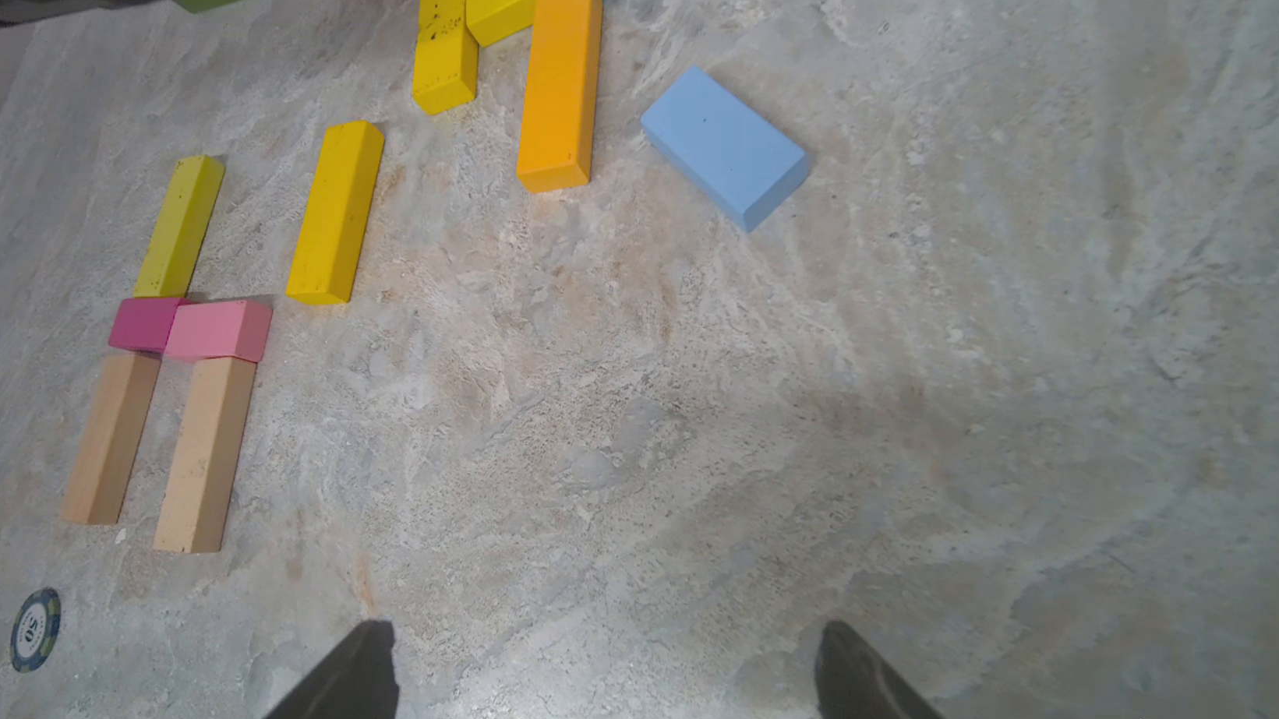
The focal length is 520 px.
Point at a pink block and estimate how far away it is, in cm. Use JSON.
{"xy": [221, 329], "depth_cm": 28.0}
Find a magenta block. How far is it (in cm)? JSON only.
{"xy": [143, 326], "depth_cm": 31.0}
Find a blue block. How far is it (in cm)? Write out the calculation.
Position in the image: (724, 142)
Edges: (668, 89), (783, 200)
Span in pixels = √((783 − 668)² + (200 − 89)²) = 160 px
Actual span ≈ 6.2 cm
Depth = focal length × actual span / span in pixels = 520 × 6.2 / 160 = 20.1 cm
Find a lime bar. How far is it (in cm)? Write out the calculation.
Position in the image: (182, 224)
Edges: (158, 296), (204, 155)
Span in pixels = √((204 − 158)² + (296 − 155)²) = 148 px
Actual span ≈ 8.8 cm
Depth = focal length × actual span / span in pixels = 520 × 8.8 / 148 = 30.9 cm
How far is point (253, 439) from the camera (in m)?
0.271
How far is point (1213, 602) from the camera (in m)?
0.127
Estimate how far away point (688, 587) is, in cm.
17.3
